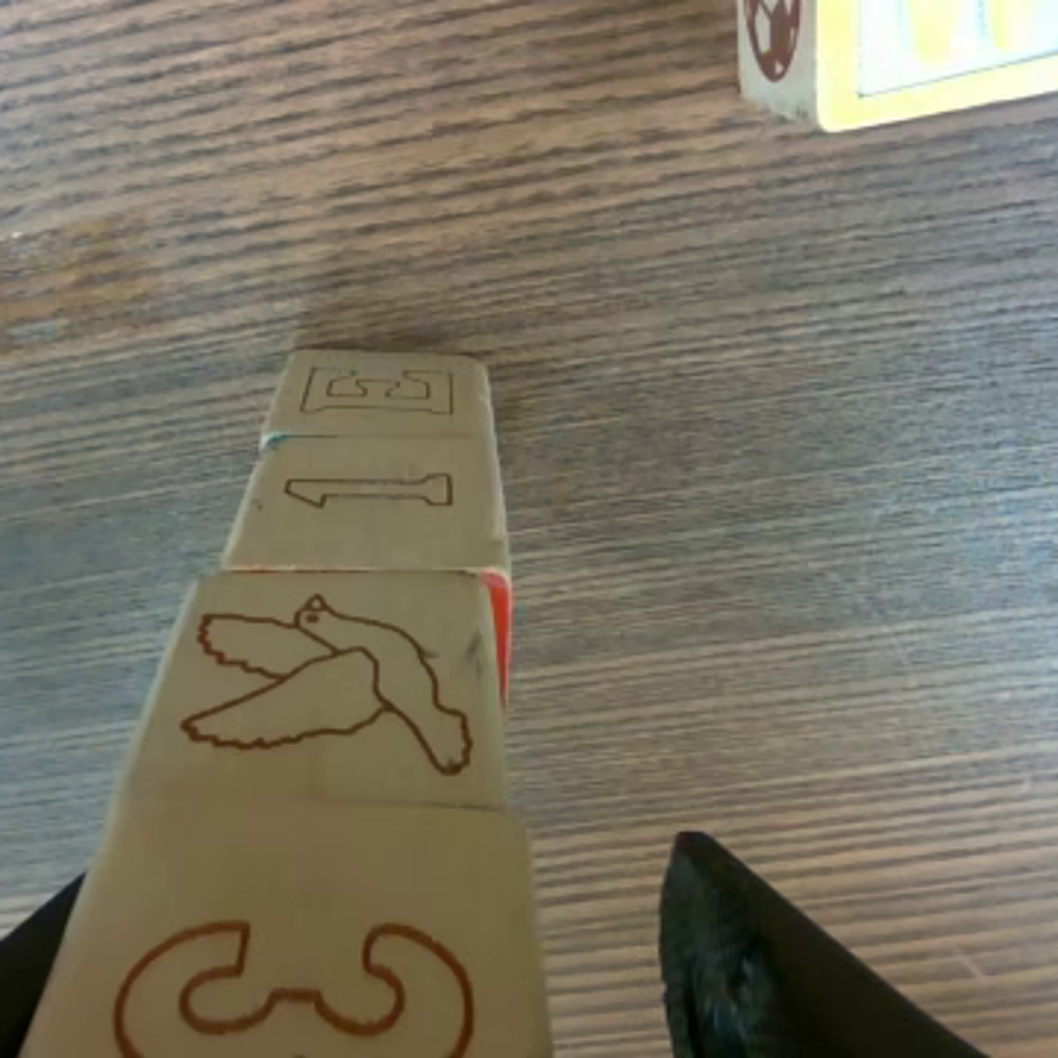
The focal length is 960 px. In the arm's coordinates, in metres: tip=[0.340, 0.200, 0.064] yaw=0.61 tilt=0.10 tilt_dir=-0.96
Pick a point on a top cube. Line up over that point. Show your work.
Top cube: at (330, 956)
Spot straight below the gripper: (425, 509)
Offset right in the image ≈ -0.006 m
Offset up in the image ≈ 0.025 m (as if seen from straight overhead; perspective puts the point's pixel below the landing spot)
Image right, in the arm's axes = (cos(yaw), sin(yaw)) = (cos(0.61), sin(0.61)) = (0.820, 0.573)
Image up, in the arm's axes = (-sin(yaw), cos(yaw)) = (-0.573, 0.820)
Move = offset right * image right + offset up * image up = -0.006 * (0.820, 0.573) + 0.025 * (-0.573, 0.820) = (-0.019, 0.017) m
New position = tip + move = (0.340, 0.200) + (-0.019, 0.017) = (0.321, 0.217) m
Distance to move = sqrt((-0.019)^2 + 0.017^2) = 0.025 m
Lined up before moving (within 0.02 m)? 0.025 >= 0.02, so no
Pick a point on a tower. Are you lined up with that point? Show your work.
Tower: at (348, 706)
Spot straight below the gripper: (425, 509)
Offset right in the image ≈ -0.007 m
Offset up in the image ≈ 0.025 m (as if seen from straight overhead; perspective puts the point's pixel below the landing spot)
Image right, in the arm's axes = (cos(yaw), sin(yaw)) = (cos(0.61), sin(0.61)) = (0.820, 0.573)
Image up, in the arm's axes = (-sin(yaw), cos(yaw)) = (-0.573, 0.820)
Move = offset right * image right + offset up * image up = -0.007 * (0.820, 0.573) + 0.025 * (-0.573, 0.820) = (-0.020, 0.016) m
New position = tip + move = (0.340, 0.200) + (-0.020, 0.016) = (0.320, 0.216) m
Distance to move = sqrt((-0.020)^2 + 0.016^2) = 0.026 m
Lined up (within 0.02 m)? 0.026 >= 0.02, so no
